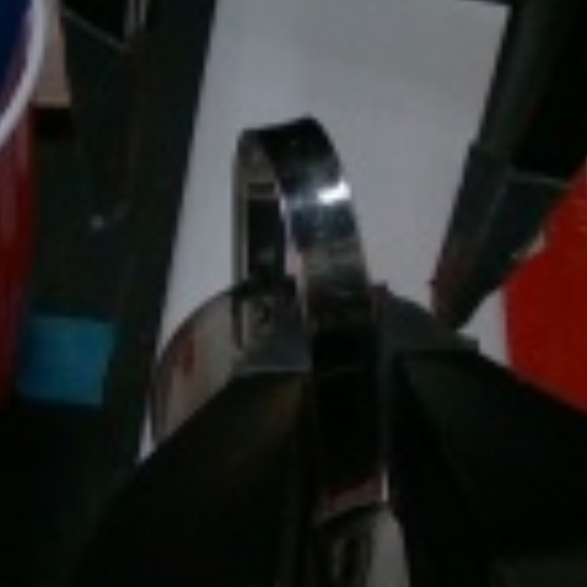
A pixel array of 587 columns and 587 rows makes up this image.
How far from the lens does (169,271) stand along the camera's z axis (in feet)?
1.110

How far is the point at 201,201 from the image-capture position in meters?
0.354

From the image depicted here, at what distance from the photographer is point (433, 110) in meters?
0.390

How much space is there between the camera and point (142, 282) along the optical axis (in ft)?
1.100

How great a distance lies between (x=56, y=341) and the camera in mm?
316

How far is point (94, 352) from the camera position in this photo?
12.48 inches

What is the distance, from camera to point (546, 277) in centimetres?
34.6

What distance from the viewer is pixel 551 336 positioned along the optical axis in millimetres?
333

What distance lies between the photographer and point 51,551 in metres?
0.286
